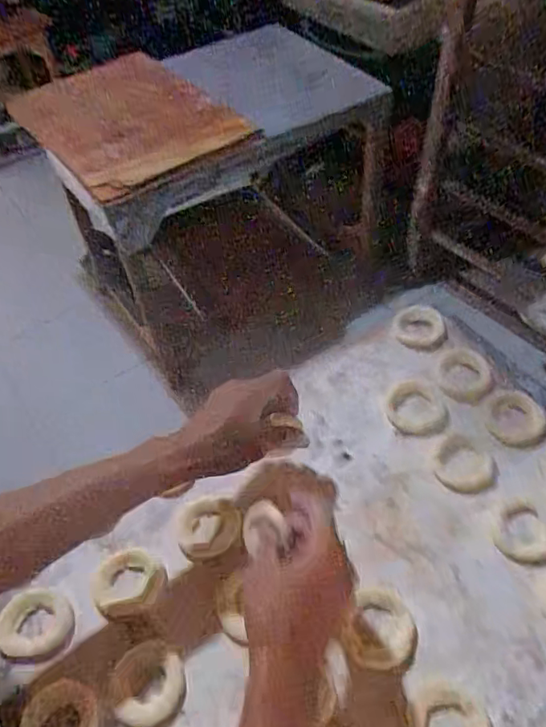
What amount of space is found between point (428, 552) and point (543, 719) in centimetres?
14.8

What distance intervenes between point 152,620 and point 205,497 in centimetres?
12.0

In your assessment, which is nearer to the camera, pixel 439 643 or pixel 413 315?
pixel 439 643

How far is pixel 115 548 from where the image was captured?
540mm

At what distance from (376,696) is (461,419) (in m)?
0.283

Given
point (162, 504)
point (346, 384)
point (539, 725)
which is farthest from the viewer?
point (346, 384)

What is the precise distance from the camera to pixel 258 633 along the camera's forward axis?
46.7 centimetres

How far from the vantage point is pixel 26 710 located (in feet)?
1.503

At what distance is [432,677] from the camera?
1.485ft

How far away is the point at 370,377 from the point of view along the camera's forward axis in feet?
2.104

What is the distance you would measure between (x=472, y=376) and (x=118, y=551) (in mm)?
421

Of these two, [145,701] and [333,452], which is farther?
[333,452]

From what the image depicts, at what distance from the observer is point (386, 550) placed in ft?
1.715

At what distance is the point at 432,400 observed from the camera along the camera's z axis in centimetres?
61.5

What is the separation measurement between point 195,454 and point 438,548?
0.803 feet

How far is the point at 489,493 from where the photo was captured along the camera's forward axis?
1.801ft

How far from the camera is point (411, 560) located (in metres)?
0.516

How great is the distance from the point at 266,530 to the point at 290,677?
0.387 ft

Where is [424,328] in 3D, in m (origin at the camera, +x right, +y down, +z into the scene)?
(0.182, -0.042, 0.669)

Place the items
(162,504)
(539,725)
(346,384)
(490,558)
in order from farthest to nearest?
(346,384)
(162,504)
(490,558)
(539,725)

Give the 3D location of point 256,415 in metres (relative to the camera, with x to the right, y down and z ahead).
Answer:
(-0.016, 0.049, 0.526)

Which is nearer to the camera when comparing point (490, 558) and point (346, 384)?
point (490, 558)

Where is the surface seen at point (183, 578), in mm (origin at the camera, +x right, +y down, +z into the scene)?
(-83, 199, 517)
